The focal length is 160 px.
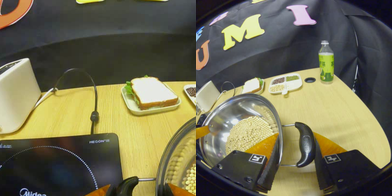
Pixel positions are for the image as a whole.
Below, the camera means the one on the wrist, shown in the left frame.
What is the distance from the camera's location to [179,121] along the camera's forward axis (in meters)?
0.33

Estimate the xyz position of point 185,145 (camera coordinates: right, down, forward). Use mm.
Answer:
(113, 70, 169)

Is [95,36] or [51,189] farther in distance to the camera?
[95,36]

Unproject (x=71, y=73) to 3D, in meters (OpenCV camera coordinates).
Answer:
(-0.111, -0.114, 0.625)

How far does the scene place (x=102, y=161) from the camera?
0.678 ft

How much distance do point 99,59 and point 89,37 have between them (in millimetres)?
109

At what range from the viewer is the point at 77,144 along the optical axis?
24.8 cm

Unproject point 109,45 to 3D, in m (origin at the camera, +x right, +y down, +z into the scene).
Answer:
(0.033, -0.232, 0.568)

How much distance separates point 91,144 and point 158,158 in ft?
0.42

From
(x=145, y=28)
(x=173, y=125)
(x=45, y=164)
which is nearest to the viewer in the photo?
(x=45, y=164)

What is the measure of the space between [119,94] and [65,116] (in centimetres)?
18.8

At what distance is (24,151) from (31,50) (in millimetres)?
481

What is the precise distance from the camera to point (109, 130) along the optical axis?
339mm

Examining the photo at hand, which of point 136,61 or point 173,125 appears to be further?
point 136,61

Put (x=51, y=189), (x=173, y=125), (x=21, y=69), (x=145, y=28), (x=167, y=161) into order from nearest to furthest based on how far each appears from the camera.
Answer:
(x=167, y=161) → (x=51, y=189) → (x=173, y=125) → (x=21, y=69) → (x=145, y=28)

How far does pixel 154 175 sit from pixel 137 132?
12.1cm

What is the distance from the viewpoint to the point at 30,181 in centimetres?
19.2

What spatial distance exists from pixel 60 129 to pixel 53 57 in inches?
14.19

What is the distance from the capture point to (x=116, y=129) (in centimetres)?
34.1

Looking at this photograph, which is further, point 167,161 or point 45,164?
point 45,164

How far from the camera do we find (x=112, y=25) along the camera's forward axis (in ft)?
1.74

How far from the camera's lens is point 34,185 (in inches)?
7.27

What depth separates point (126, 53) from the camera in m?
0.57
